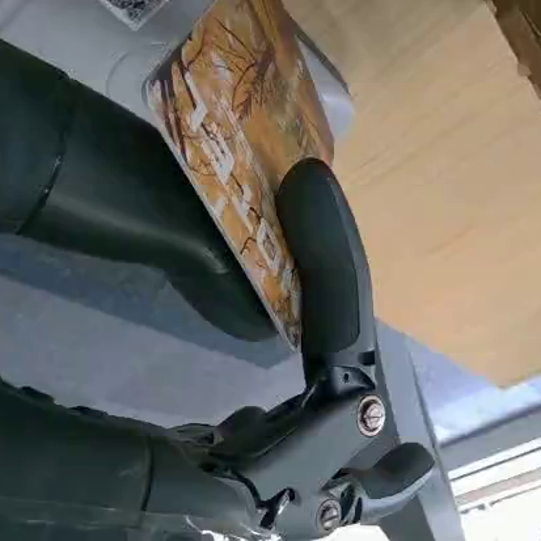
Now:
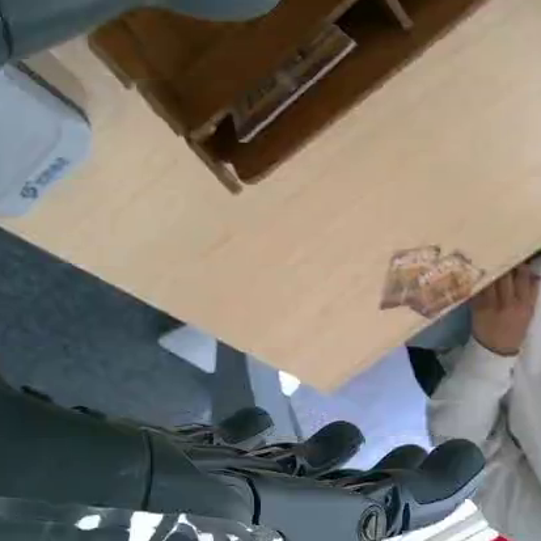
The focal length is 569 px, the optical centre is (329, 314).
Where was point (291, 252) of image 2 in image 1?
[536, 248]
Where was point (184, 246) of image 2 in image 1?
[414, 237]
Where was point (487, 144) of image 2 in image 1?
out of view
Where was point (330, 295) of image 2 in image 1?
out of view
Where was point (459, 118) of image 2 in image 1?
out of view
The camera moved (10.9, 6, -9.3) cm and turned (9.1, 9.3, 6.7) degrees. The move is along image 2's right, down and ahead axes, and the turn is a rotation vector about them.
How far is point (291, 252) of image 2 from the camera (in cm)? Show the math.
In image 1: (536, 248)
Lens distortion: small
With the camera's turn undone = (536, 248) rotated by (-9.1, -9.3, -6.7) degrees = (432, 322)
Disparity in x = 432 - 291 = 141 px
Pixels from centre = 432 - 329 = 103 px
Depth = (focal length * move right - pixels from centre * move ahead) / disparity = (569 * 10.9 - 103 * (-9.3)) / 141 = (6202.1 - (-957.9)) / 141 = 7160 / 141 = 50.8 cm
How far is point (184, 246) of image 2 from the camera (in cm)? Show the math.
In image 1: (414, 237)
Lens distortion: small
With the camera's turn undone = (414, 237) rotated by (-9.1, -9.3, -6.7) degrees = (317, 324)
Disparity in x = 317 - 184 = 133 px
Pixels from centre = 317 - 329 = -12 px
Depth = (focal length * move right - pixels from centre * move ahead) / disparity = (569 * 10.9 - (-12) * (-9.3)) / 133 = (6202.1 - 111.6) / 133 = 6090.5 / 133 = 45.8 cm
